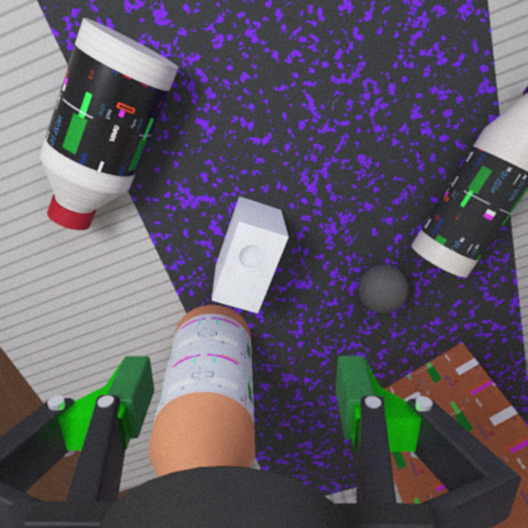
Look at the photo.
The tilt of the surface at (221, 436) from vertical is 29°.
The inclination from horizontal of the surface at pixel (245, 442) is 61°.
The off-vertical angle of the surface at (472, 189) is 41°.
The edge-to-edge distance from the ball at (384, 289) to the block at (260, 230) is 80 mm.
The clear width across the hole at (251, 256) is 17 mm.
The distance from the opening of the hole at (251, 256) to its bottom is 4 mm.
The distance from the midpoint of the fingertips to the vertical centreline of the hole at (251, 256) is 22 mm.
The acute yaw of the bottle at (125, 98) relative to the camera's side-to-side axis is 63°.
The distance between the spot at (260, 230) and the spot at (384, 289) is 117 mm.
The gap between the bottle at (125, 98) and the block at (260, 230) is 75 mm.
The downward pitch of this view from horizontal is 65°.
